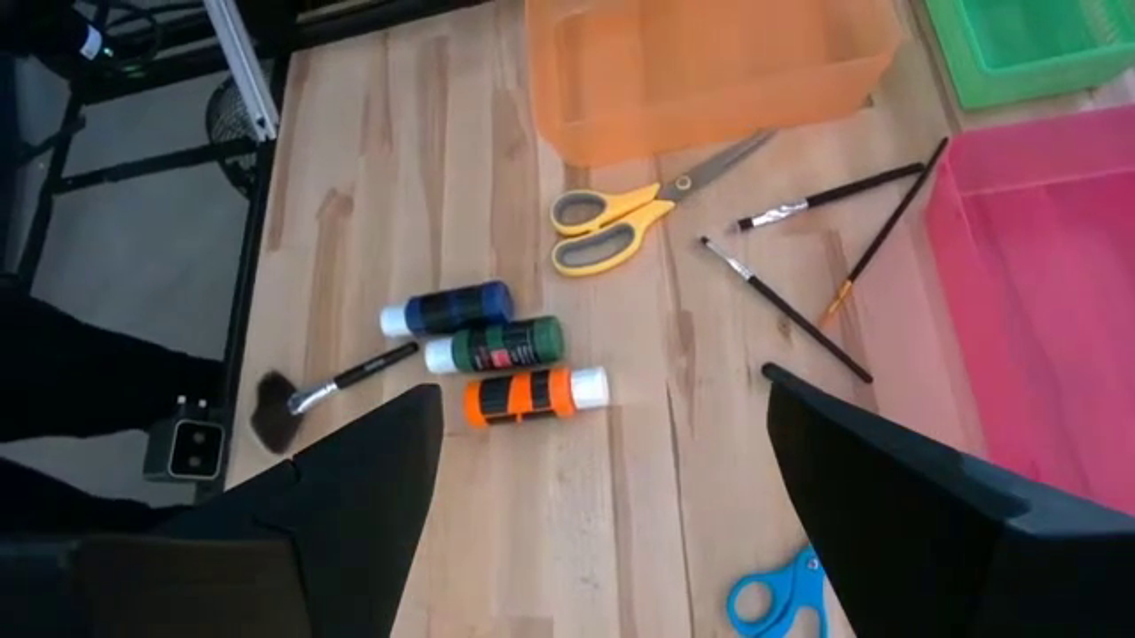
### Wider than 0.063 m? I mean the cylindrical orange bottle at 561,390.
no

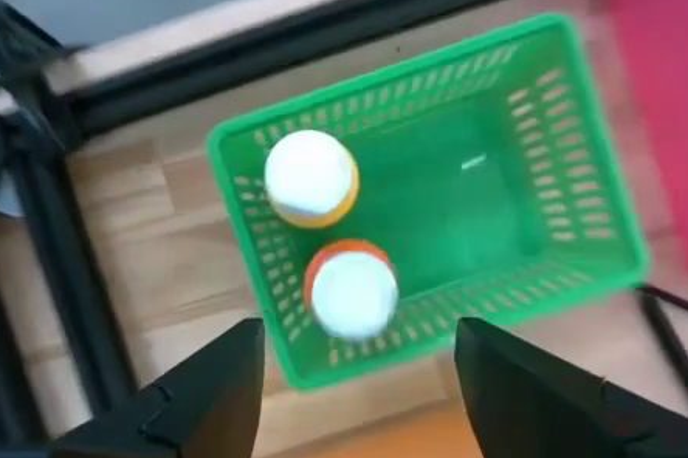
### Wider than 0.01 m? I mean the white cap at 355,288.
yes

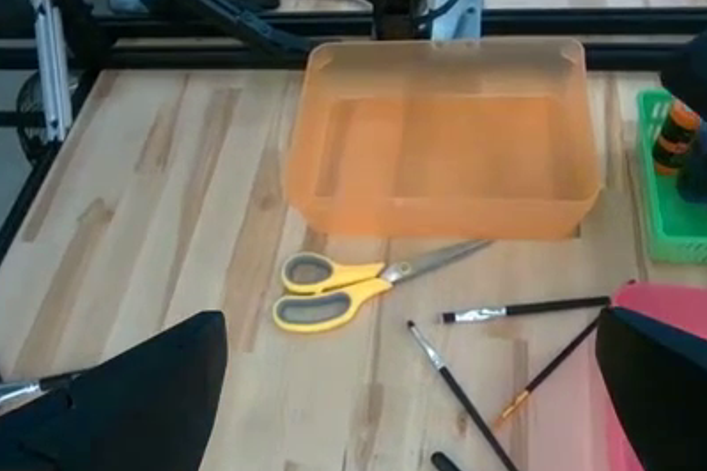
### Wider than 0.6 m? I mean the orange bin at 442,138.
no

